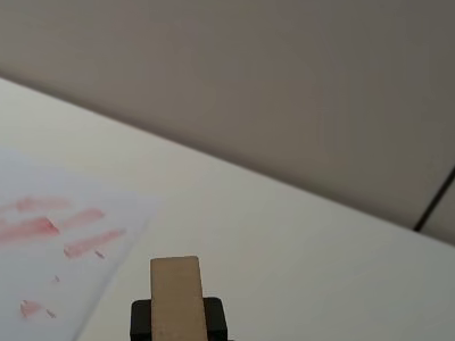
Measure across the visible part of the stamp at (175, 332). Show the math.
True span: about 1.8 cm
Edges: (151, 335), (207, 329)
Span in pixels = sqrt((207 - 151)^2 + (335 - 329)^2) = 56 px
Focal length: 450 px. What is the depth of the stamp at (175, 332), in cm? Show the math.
Depth = focal length * true span / span in pixels = 450 * 1.8 / 56 = 14.5 cm
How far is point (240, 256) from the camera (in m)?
0.302
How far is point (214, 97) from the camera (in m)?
0.374
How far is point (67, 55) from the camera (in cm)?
40.9
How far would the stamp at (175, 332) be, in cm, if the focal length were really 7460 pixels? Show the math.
Depth = focal length * true span / span in pixels = 7460 * 1.8 / 56 = 239.8 cm
